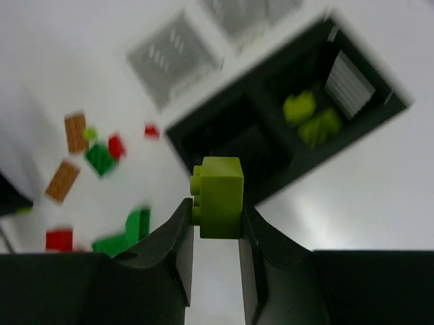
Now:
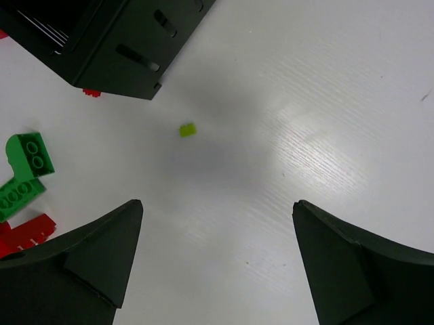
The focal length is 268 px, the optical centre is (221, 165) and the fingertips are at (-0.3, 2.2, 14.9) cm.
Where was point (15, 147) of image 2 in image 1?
[135, 217]
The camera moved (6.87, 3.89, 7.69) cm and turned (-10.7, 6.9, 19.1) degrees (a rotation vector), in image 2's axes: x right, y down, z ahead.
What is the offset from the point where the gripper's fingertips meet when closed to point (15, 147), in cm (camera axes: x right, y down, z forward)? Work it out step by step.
Match in image 1: (135, 217)
Lens distortion: small
With the camera's turn undone = (135, 217) rotated by (10.7, -6.9, -19.1) degrees = (116, 199)
Disparity in x = 116 - 15 = 101 px
Pixels from centre = 116 - 221 = -105 px
Depth = (focal length × move right - pixels from centre × move ahead) / disparity = (268 × 6.87 - (-105) × 7.69) / 101 = (1841.16 - (-807.45)) / 101 = 2648.61 / 101 = 26.2 cm
Right of the camera ≈ -20.5 cm
Down from the camera ≈ -1.8 cm
From the fingertips = (right, down, depth) - fingertips = (-20.5, -1.8, 26.2) - (-0.3, 2.2, 14.9) = (-20.2, -4.0, 11.3) cm
Between the fingers? no
